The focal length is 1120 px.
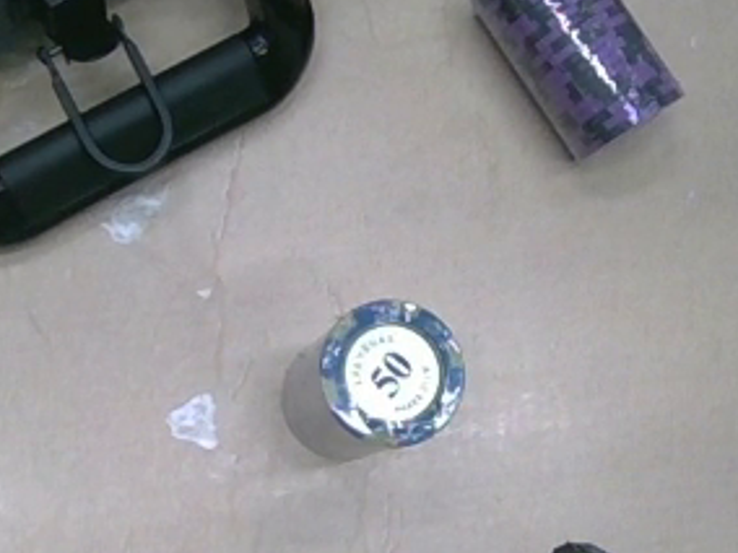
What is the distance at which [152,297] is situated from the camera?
35.8 centimetres

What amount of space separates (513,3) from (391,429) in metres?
0.154

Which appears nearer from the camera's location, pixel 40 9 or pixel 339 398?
pixel 339 398

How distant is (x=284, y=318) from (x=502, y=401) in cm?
7.8

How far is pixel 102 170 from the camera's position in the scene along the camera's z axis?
0.341 m

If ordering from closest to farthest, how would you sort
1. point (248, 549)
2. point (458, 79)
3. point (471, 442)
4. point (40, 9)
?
point (40, 9) < point (248, 549) < point (471, 442) < point (458, 79)

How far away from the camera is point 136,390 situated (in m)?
0.350

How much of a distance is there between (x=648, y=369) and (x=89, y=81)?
0.688 ft

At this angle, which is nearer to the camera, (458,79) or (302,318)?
(302,318)

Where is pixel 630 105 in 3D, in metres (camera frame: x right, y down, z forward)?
(0.081, -0.053, 0.366)

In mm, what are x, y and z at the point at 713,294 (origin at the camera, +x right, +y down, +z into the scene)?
(119, 7, 401)

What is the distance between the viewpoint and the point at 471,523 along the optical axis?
1.197 feet

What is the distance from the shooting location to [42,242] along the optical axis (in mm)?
354

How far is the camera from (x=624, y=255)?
39.7cm

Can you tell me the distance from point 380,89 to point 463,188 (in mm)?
44

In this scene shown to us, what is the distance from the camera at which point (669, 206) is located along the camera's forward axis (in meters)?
0.405

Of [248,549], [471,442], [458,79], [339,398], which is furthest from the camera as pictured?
[458,79]

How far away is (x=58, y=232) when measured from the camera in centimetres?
35.6

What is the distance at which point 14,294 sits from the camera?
348 mm

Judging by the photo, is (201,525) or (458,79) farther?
(458,79)

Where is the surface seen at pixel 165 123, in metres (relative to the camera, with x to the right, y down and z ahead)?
(-0.063, -0.046, 0.343)

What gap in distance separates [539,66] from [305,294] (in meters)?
0.106
